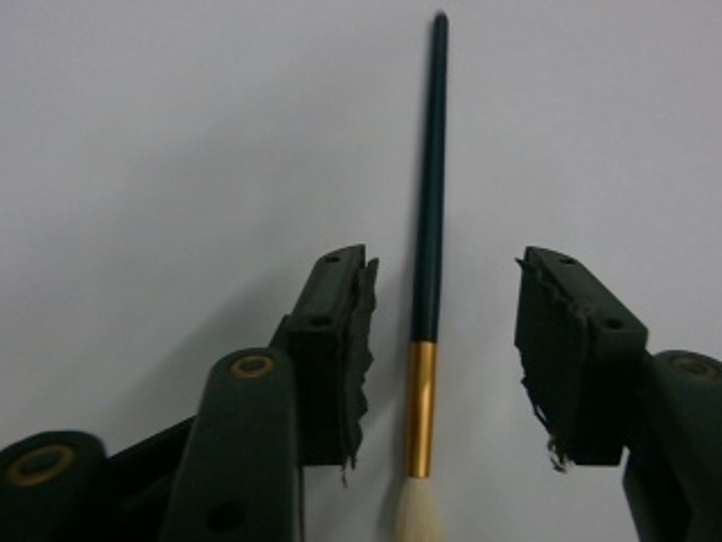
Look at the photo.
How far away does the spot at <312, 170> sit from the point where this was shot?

Approx. 154 millimetres.

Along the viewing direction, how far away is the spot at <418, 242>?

Approx. 149 millimetres.

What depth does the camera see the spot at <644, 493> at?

Approx. 65 millimetres.

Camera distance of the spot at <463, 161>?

Approx. 158 millimetres.

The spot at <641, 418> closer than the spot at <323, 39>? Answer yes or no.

Yes.

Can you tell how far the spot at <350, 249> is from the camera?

Approx. 111 millimetres.

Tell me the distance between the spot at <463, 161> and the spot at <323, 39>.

Approx. 62 millimetres.

